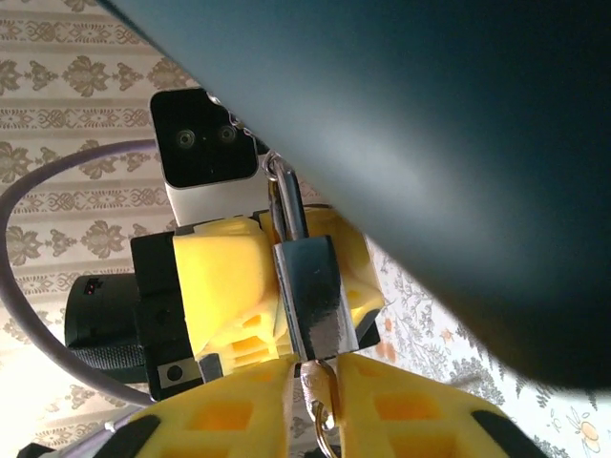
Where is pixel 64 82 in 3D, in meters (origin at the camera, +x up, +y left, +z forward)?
(0.250, 0.417, 0.630)

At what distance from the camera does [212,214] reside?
172mm

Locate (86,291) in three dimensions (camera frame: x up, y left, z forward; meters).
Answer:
(-0.036, 0.128, 0.214)

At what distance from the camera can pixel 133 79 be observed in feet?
2.148

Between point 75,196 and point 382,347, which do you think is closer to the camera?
point 382,347

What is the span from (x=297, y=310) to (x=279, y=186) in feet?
0.099

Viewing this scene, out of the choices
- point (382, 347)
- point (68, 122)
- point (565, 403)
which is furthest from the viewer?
point (68, 122)

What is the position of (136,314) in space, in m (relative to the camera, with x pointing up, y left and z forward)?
(-0.034, 0.069, 0.148)

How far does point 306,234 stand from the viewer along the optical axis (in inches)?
3.40

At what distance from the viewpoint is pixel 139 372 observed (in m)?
0.224

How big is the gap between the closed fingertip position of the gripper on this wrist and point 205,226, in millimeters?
47

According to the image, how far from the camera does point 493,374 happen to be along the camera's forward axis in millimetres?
316

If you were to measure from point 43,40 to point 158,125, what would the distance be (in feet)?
2.163

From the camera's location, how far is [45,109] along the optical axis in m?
0.626

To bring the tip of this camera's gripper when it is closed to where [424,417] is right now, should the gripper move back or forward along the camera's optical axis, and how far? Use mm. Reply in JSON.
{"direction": "back", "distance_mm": 24}

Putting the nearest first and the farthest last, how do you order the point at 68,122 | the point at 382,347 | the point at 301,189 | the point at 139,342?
the point at 301,189
the point at 139,342
the point at 382,347
the point at 68,122

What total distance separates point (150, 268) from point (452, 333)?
0.315 m

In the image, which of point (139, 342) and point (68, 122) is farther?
point (68, 122)

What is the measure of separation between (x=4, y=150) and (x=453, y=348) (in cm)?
74.3

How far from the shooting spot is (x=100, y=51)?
0.639 meters

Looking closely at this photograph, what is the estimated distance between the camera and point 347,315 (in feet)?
0.265

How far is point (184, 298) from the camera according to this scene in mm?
99

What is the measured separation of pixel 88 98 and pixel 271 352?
699 millimetres

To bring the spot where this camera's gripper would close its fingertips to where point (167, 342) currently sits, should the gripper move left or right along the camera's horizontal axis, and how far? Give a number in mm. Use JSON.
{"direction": "left", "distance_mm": 59}

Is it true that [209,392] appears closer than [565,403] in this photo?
Yes

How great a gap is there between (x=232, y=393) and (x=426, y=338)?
0.391m

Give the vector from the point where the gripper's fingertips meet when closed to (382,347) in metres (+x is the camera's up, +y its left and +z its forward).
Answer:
(-0.140, -0.108, 0.457)
